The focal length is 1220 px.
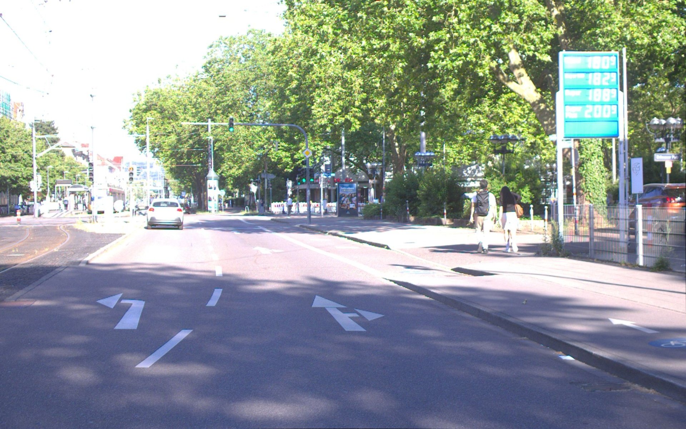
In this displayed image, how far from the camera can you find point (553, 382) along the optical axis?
32.4 feet

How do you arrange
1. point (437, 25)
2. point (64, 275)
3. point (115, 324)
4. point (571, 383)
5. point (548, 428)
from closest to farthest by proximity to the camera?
point (548, 428) → point (571, 383) → point (115, 324) → point (64, 275) → point (437, 25)

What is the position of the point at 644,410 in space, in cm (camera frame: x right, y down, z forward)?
(214, 140, 862)

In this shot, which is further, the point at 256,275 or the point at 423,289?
the point at 256,275

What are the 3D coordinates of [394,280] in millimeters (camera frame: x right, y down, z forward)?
(901, 1179, 20540)

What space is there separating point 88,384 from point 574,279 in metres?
10.8

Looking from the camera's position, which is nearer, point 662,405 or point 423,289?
point 662,405

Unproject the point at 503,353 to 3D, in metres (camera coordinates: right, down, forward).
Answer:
(1.55, 1.35, 11.63)

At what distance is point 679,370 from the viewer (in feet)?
32.3

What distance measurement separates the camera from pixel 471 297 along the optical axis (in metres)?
16.5

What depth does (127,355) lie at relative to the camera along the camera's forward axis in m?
10.9

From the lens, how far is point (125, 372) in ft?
32.4

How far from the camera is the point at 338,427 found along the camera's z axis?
7834 millimetres

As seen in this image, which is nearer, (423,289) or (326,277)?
(423,289)

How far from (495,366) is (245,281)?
9350mm

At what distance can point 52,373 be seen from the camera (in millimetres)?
9787

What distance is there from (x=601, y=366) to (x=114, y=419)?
16.0 ft

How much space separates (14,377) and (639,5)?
33.7 m

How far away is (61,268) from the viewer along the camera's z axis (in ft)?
72.1

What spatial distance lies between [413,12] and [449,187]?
16665 mm

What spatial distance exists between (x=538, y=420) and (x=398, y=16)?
110ft

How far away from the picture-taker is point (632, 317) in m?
13.3

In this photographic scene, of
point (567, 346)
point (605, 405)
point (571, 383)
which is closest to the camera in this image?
point (605, 405)
